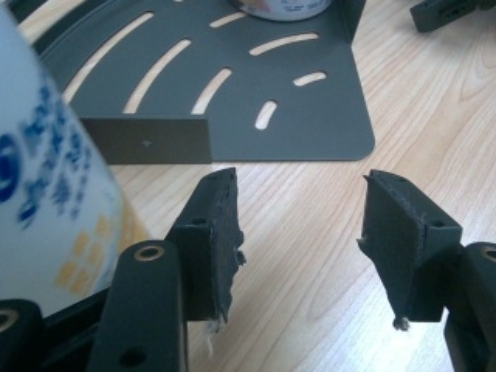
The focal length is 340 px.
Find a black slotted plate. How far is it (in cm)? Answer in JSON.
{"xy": [318, 129], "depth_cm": 21.0}
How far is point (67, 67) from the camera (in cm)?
21.5
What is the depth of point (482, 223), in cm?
19.0
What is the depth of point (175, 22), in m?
0.245
